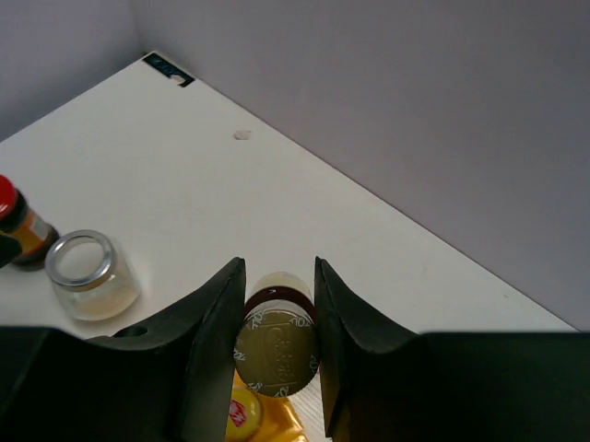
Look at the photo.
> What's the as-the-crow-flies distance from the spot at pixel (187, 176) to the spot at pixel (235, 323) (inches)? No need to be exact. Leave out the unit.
20
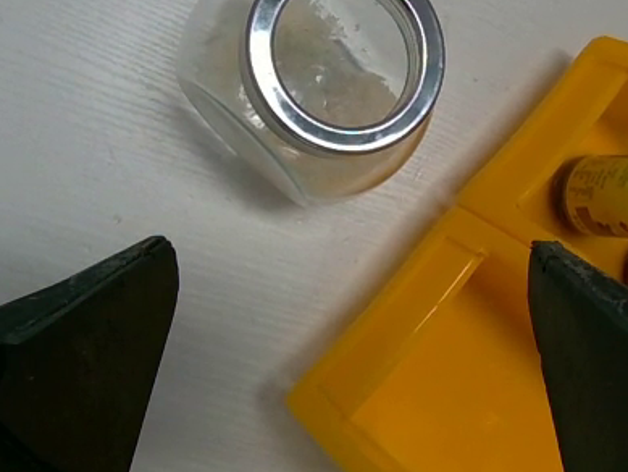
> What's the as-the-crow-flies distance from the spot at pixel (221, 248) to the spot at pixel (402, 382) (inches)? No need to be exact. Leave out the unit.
4
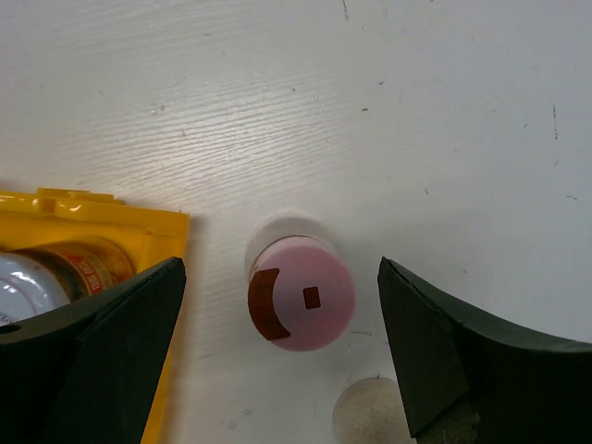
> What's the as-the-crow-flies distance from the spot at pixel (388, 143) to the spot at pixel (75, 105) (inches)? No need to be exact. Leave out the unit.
9
